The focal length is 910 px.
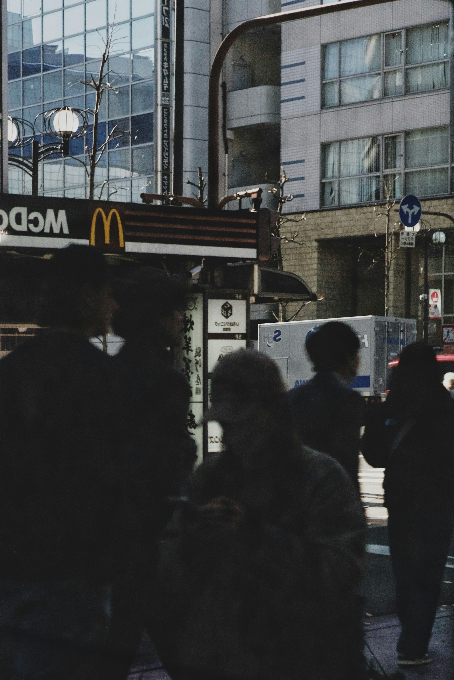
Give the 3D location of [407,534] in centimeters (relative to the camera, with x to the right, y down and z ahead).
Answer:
(96, 103, 483)

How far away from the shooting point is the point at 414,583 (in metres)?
4.79

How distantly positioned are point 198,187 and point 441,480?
76.2 feet

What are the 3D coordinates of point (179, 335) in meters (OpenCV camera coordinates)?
(-0.18, -0.02, 3.35)

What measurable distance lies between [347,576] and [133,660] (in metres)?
1.53

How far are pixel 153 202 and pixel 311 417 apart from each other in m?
31.2

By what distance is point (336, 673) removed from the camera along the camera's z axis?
2.09 m

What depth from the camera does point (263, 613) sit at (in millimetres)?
2055

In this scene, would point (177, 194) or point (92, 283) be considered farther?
point (177, 194)

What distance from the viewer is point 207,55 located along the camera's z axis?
36.2 m

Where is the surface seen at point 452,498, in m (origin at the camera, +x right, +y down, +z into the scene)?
(1.18, 0.83, 4.75)

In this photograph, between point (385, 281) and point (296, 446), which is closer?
point (296, 446)

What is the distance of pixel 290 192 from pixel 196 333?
2421 cm

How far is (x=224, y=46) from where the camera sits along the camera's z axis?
37.8 feet

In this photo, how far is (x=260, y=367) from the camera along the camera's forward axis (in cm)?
221

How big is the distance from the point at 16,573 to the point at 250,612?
2.14 feet

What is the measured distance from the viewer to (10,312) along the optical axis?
10945mm

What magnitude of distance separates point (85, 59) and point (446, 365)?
22.7 m

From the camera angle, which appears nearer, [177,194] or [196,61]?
[177,194]

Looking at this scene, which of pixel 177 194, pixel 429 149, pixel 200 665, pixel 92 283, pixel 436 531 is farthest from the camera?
pixel 429 149

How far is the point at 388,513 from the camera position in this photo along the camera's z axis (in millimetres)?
4777

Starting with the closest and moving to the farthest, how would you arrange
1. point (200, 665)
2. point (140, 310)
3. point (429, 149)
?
point (200, 665) < point (140, 310) < point (429, 149)

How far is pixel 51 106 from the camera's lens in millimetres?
38031
